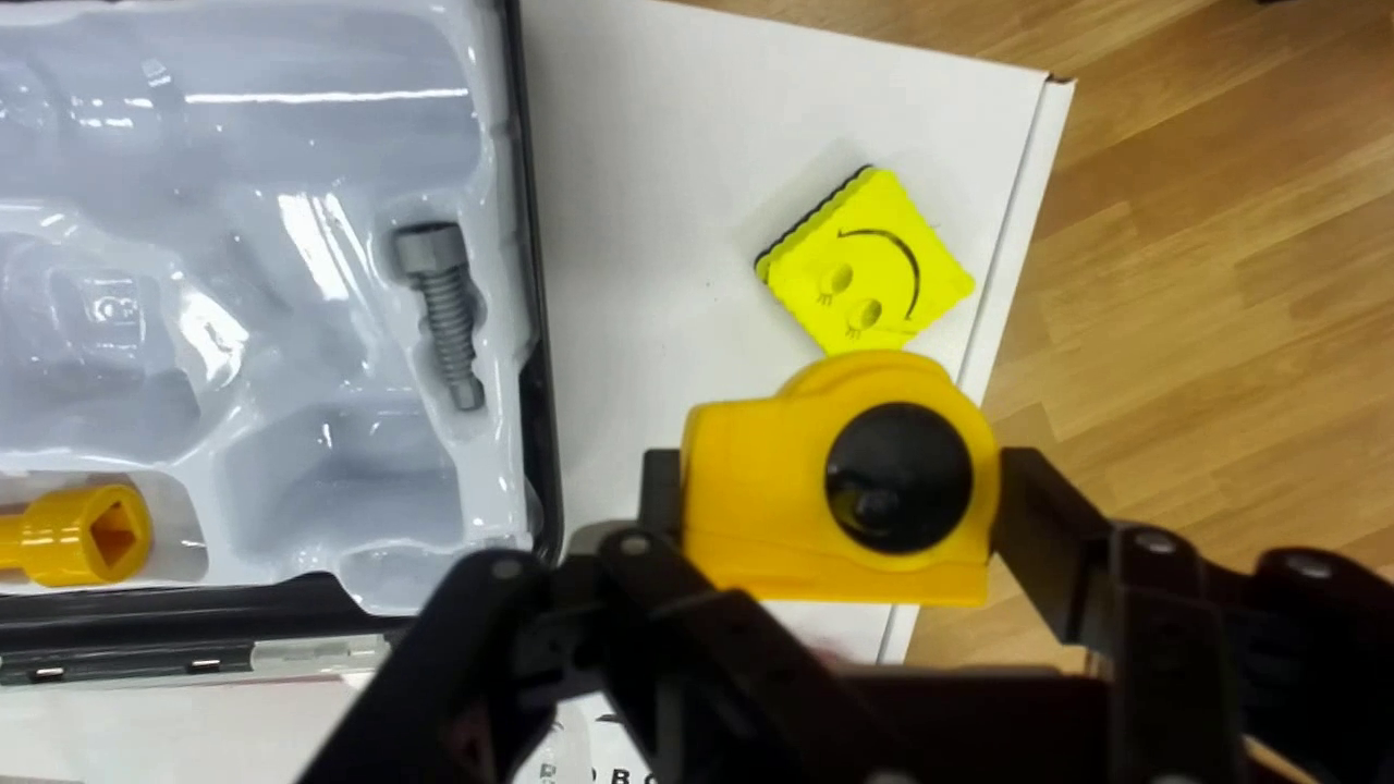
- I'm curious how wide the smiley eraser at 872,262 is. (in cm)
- Around 5.0 centimeters.
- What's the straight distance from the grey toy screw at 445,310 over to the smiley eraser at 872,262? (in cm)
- Around 12.9 centimeters.
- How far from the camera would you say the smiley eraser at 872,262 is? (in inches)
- Around 9.8 inches.
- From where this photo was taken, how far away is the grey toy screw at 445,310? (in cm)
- Around 22.0 centimeters.
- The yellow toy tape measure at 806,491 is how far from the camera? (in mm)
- Around 158 millimeters.
